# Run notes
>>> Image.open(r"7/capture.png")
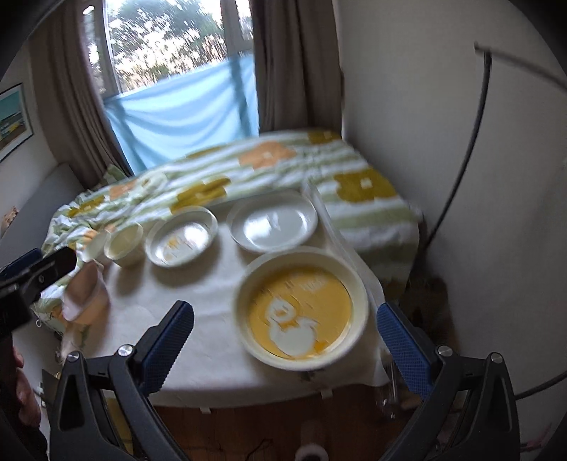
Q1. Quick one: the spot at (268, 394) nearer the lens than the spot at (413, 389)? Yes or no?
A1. no

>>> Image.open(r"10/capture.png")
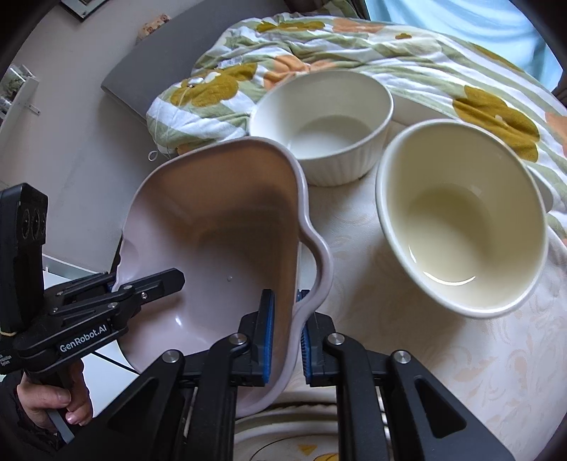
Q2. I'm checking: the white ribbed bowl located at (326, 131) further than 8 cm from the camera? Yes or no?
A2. yes

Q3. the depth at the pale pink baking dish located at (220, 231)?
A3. 16.1 cm

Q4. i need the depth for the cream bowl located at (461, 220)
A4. 11.4 cm

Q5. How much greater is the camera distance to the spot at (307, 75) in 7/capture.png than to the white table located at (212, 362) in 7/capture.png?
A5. 83.8 cm

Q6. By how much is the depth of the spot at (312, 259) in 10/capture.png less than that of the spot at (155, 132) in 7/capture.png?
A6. 116.0 cm

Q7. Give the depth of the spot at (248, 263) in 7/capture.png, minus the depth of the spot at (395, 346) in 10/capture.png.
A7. 30.0 cm

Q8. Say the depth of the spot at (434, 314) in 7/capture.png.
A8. 77.2 cm

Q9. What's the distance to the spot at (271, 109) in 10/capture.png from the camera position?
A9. 16.7 cm

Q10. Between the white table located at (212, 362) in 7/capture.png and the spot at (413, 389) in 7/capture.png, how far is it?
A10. 29.6 cm

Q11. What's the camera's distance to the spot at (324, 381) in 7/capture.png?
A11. 25.6 cm

